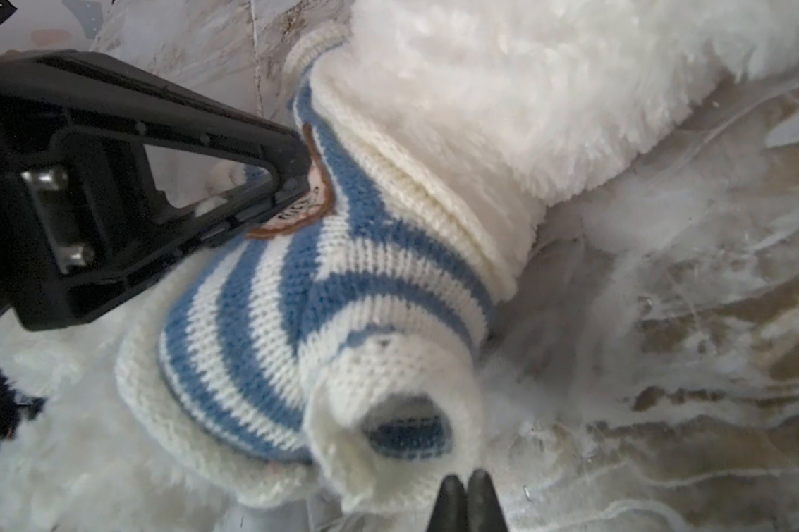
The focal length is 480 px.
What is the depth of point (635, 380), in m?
0.145
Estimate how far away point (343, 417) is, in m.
0.090
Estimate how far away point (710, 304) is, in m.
0.141
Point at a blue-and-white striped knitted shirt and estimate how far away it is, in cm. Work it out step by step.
Position in the image: (324, 288)
Endpoints: (181, 404), (397, 210)
Size in the image = √((397 − 181)² + (404 − 210)²) = 290 px
True size ≈ 6.3 cm
Distance = focal length × true size ÷ size in the image = 480 × 6.3 ÷ 290 = 10.4 cm
